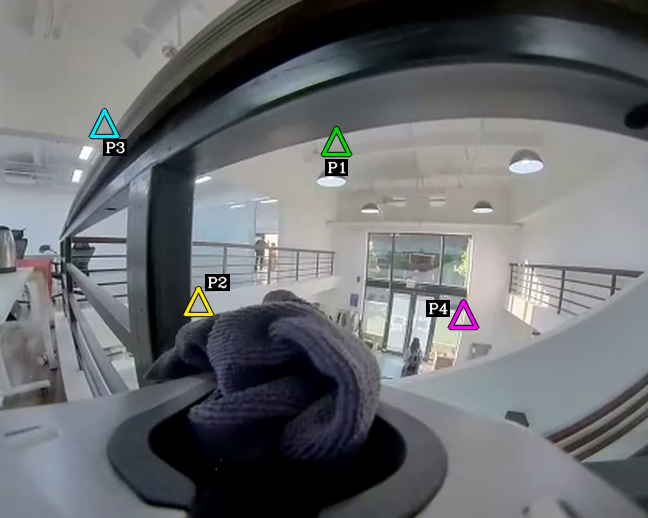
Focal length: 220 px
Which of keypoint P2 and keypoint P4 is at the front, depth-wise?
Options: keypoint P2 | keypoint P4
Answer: keypoint P2
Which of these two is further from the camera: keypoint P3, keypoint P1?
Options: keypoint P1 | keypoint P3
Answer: keypoint P1
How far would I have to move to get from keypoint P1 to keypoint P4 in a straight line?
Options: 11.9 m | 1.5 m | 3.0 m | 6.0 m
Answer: 6.0 m
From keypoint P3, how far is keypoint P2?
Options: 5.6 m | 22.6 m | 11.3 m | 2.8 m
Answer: 2.8 m
